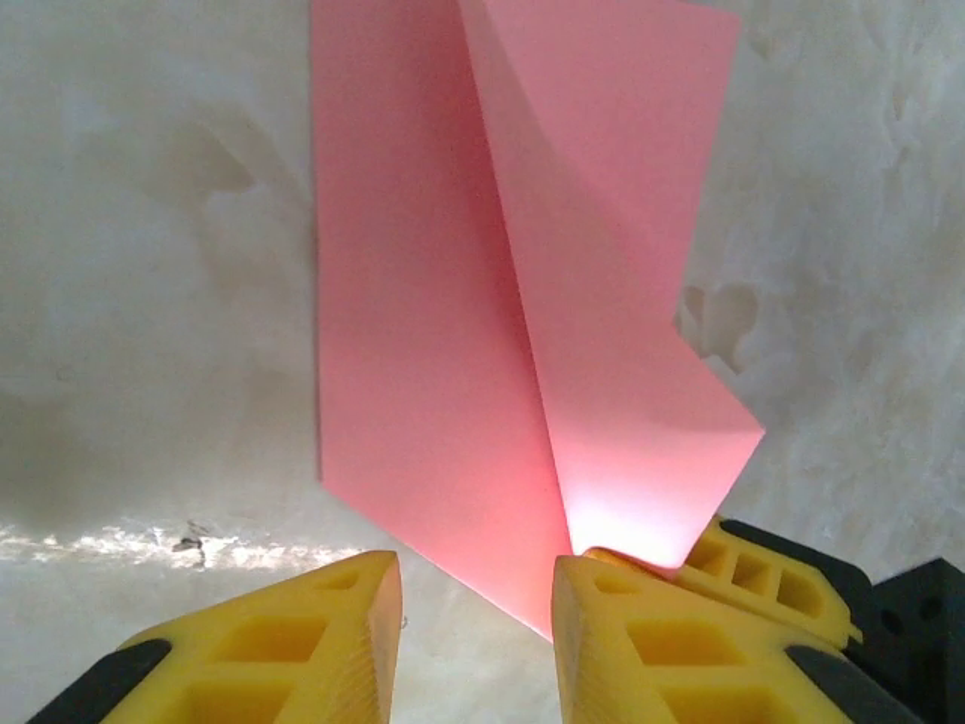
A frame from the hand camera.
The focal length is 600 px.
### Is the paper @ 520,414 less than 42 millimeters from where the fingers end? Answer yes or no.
No.

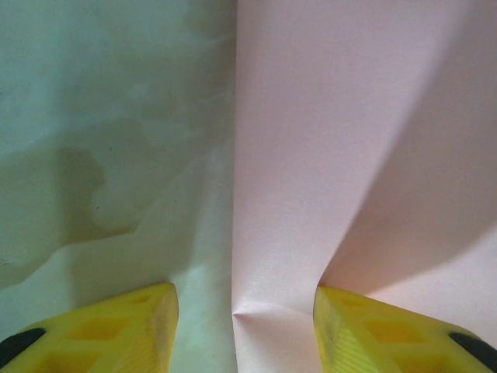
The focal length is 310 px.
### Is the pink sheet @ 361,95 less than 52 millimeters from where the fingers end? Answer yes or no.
No.

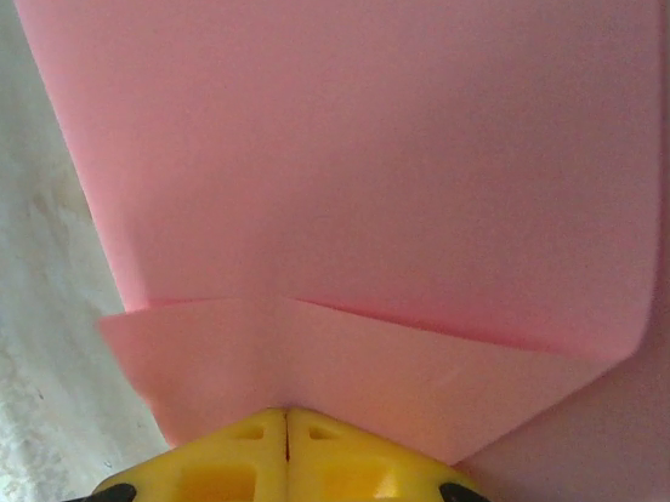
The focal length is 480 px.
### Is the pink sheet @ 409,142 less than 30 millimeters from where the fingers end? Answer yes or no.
No.

